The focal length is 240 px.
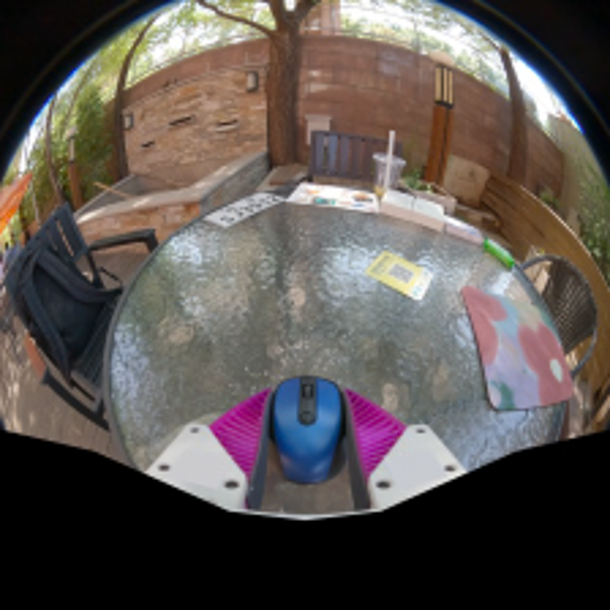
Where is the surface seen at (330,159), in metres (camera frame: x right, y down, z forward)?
(0.130, -0.742, 1.054)

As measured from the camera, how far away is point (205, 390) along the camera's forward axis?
199mm

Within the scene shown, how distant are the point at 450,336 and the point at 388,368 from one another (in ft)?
0.33

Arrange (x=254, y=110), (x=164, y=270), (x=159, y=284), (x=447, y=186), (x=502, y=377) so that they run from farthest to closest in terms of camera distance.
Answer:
(x=447, y=186), (x=254, y=110), (x=164, y=270), (x=159, y=284), (x=502, y=377)

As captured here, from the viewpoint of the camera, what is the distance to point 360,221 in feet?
1.47

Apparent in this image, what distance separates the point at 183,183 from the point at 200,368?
3861mm

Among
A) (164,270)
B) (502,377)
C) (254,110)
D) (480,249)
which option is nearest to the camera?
(502,377)

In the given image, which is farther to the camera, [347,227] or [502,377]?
[347,227]

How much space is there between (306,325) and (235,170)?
216.1 centimetres

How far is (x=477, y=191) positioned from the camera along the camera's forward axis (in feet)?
8.47

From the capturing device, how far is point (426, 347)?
239mm

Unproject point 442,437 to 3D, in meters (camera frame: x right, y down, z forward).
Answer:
(0.126, 0.122, 0.165)

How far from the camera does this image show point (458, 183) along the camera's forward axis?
259.5cm

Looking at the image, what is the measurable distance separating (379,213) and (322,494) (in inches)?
20.18

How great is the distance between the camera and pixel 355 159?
1047 mm

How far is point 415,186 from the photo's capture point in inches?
59.99

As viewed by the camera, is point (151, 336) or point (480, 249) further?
point (480, 249)

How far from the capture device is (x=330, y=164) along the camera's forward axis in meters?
1.07

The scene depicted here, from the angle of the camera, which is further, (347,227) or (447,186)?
(447,186)

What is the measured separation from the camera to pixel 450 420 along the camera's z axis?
0.18 m

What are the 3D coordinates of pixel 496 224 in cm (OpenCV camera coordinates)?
(266.8, -110.8, 233.8)

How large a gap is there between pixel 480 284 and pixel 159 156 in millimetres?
4244

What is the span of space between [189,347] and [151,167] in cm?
422.9
